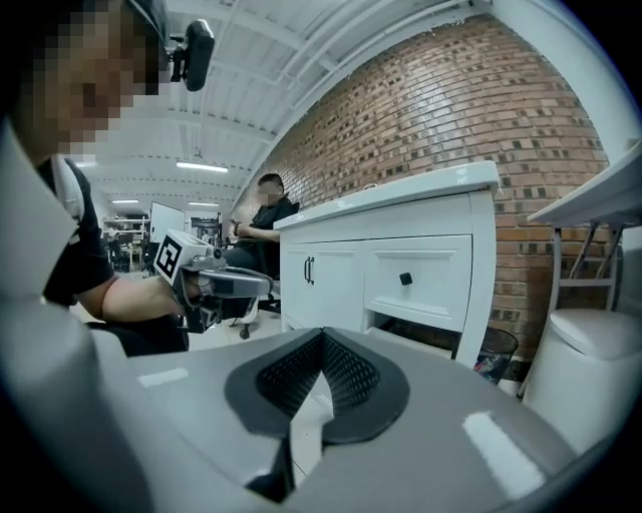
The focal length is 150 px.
The range from the camera to the spot at pixel (x=238, y=167) is 142.4 inches.
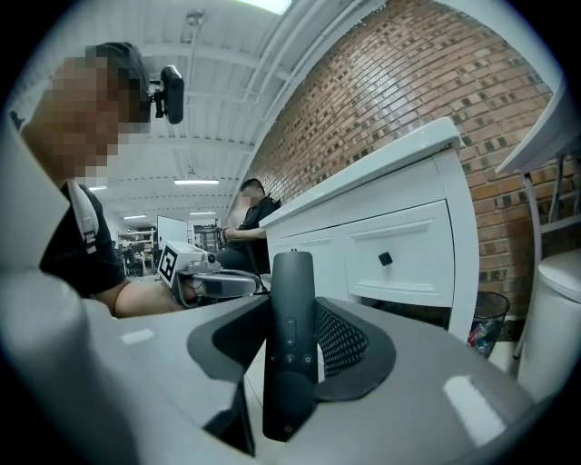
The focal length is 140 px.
The range from the camera to the slim black remote at (x=291, y=338) is 3.4 inches.
